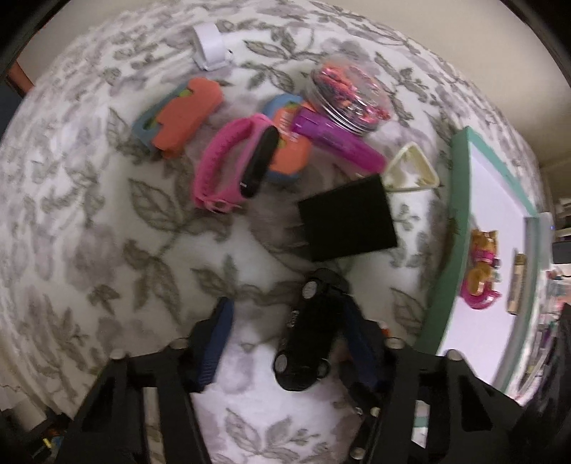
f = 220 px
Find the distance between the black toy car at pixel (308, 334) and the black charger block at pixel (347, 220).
6.4 cm
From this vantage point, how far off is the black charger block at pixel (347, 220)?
11.3 cm
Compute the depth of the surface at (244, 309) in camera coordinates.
13.5 cm
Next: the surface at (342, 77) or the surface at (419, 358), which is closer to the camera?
The surface at (419, 358)
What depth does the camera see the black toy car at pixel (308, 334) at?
10.7 cm
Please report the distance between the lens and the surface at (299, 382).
10.0 cm
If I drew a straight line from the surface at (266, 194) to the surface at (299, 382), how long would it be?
11.7 cm
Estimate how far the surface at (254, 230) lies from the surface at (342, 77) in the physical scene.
12.7 cm
